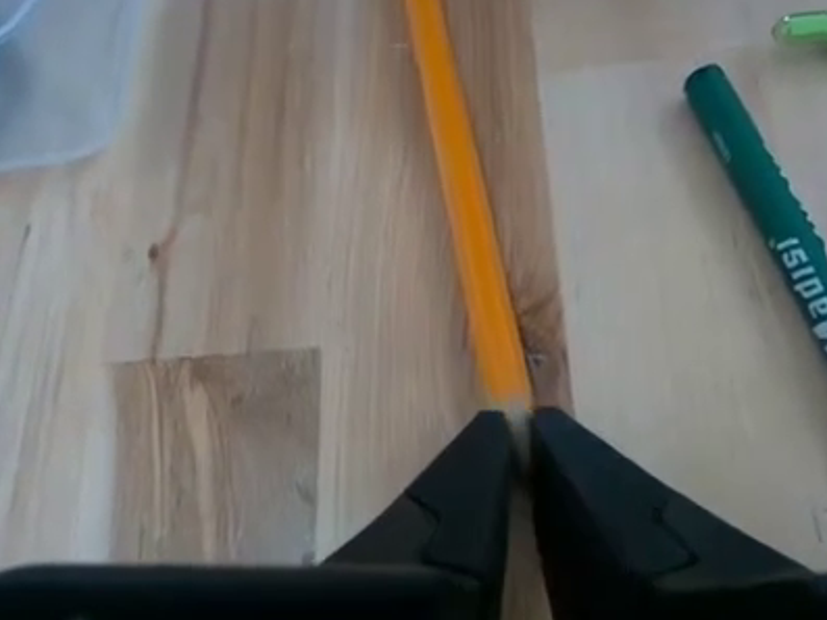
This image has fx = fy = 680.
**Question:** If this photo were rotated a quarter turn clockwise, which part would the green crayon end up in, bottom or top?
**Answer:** bottom

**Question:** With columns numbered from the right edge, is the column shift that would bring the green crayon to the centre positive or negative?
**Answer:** positive

